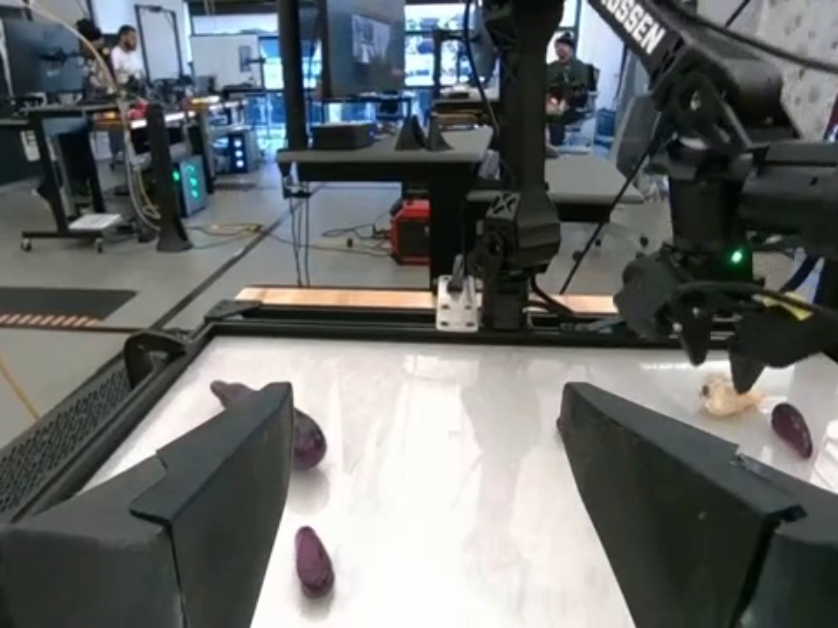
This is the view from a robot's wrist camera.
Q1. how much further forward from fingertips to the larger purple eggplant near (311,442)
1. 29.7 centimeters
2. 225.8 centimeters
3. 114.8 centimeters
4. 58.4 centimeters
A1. 1. 29.7 centimeters

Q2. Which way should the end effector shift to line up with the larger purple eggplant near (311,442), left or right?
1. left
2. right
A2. 1. left

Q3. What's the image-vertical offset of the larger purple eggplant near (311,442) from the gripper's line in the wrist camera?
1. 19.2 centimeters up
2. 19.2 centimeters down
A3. 2. 19.2 centimeters down

